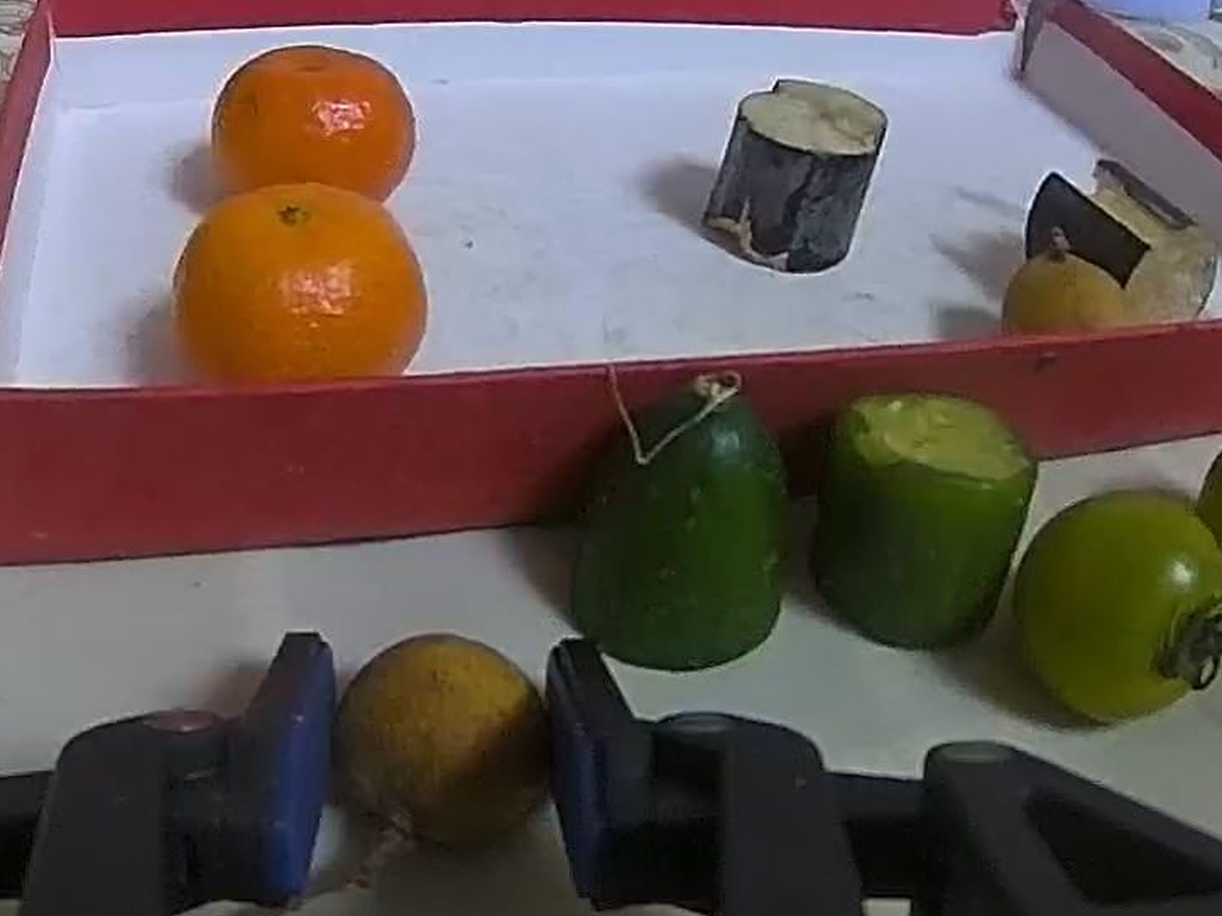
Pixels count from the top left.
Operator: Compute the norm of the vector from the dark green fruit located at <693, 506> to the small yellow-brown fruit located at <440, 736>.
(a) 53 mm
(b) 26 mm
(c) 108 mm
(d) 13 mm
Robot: (a) 53 mm
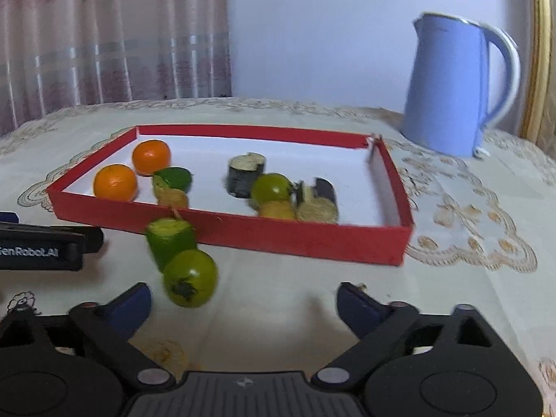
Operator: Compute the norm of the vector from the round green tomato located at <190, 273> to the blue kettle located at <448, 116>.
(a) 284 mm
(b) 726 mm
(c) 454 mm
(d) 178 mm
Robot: (c) 454 mm
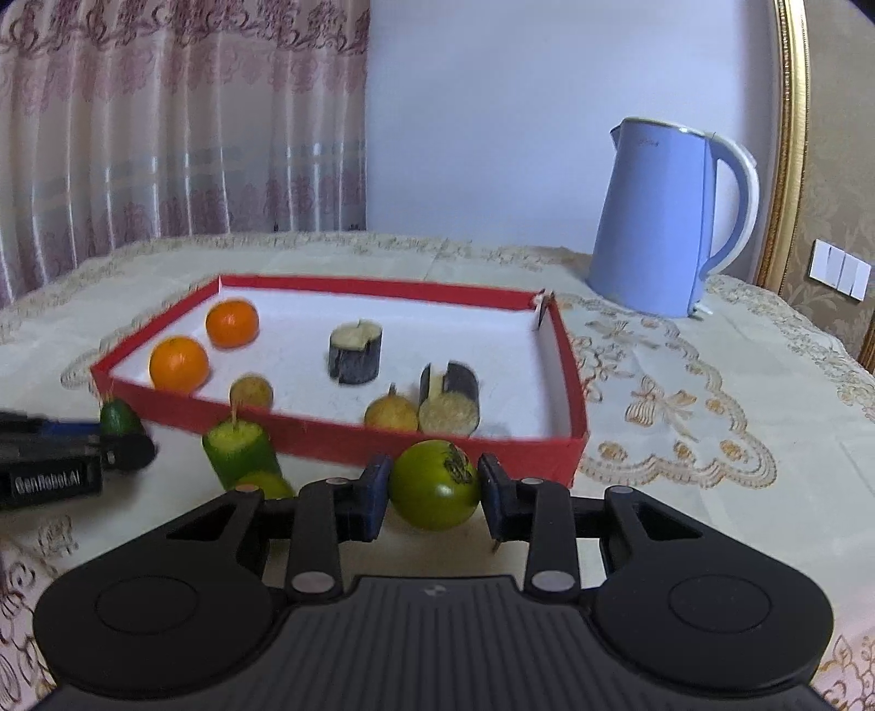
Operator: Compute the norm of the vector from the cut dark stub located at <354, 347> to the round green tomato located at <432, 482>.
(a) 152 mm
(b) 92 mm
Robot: (a) 152 mm
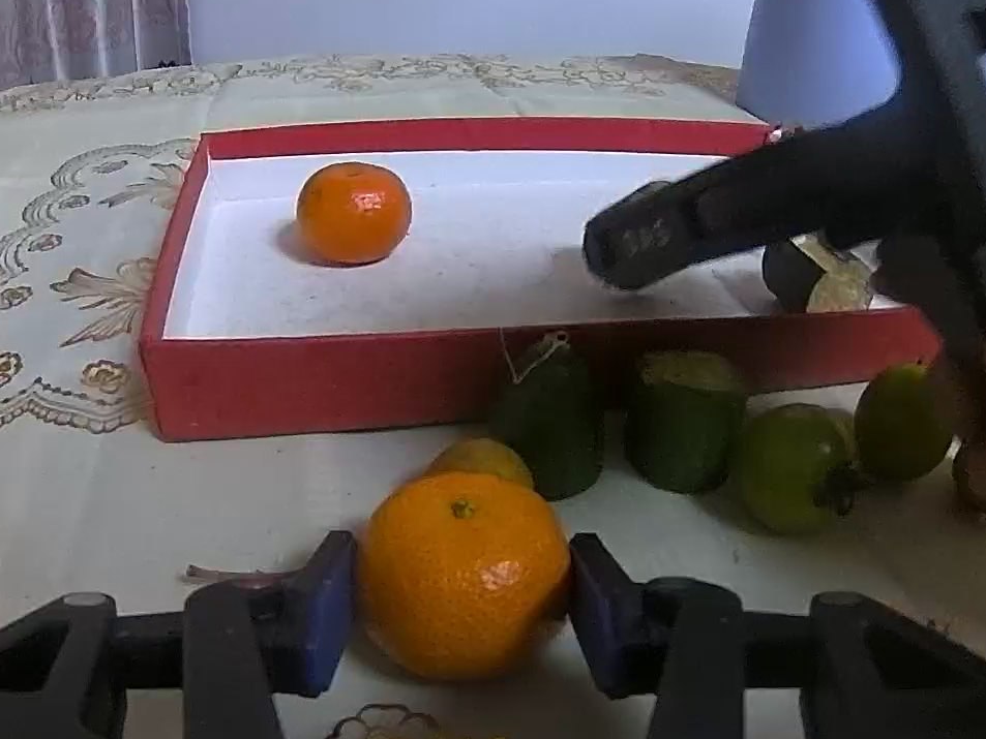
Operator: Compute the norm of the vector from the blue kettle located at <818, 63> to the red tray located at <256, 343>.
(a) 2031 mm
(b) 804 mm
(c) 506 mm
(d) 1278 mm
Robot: (c) 506 mm
